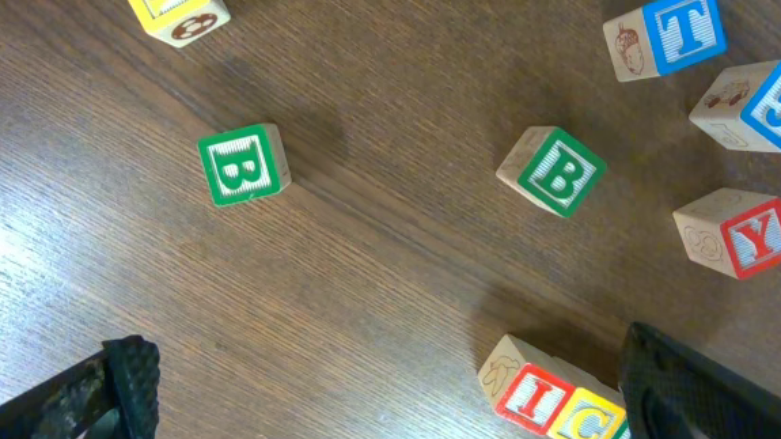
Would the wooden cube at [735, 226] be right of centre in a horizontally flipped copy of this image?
no
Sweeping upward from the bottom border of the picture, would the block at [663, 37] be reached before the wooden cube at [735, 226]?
no
